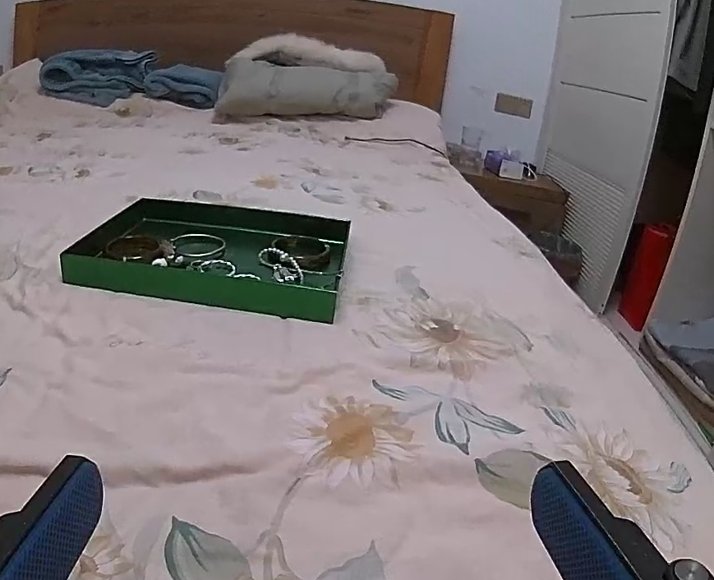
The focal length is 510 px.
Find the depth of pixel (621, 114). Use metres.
1.47
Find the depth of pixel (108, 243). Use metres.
0.56
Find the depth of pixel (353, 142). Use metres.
1.45
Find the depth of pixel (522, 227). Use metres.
1.82
